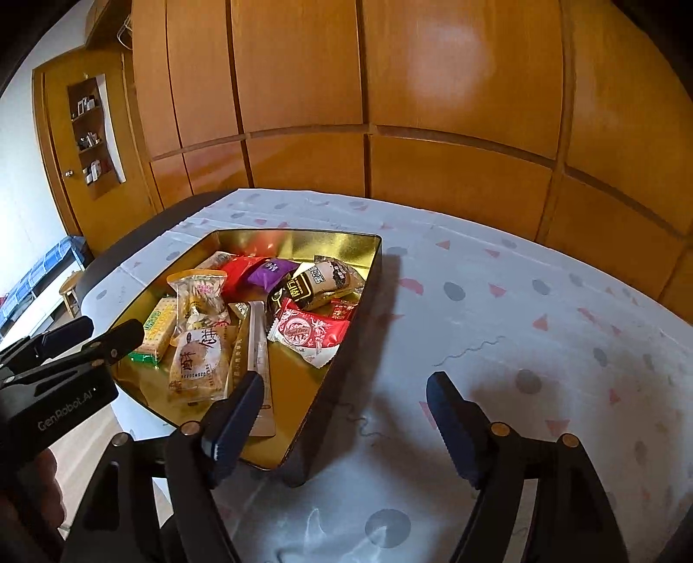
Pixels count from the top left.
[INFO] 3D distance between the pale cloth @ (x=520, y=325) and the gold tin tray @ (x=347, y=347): 20.8 centimetres
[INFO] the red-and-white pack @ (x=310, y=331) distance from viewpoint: 23.3 centimetres
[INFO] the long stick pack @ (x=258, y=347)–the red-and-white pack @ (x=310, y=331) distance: 5.8 centimetres
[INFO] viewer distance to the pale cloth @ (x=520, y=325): 26.0 centimetres
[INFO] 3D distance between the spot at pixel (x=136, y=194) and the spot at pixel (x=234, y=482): 269.5 centimetres
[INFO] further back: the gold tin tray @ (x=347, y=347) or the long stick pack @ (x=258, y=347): The long stick pack
